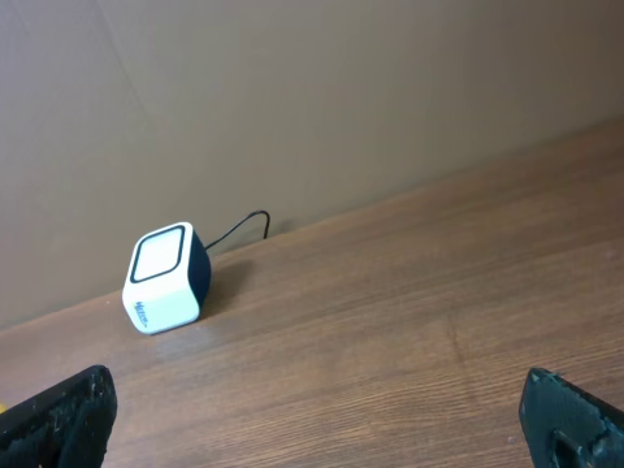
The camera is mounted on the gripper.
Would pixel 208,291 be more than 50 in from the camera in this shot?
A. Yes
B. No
B
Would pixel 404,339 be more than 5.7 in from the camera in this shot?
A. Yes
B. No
A
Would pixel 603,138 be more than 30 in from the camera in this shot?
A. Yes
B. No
B
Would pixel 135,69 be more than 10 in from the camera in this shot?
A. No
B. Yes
B
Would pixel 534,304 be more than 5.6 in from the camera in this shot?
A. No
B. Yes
B
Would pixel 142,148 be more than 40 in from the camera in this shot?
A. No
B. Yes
A
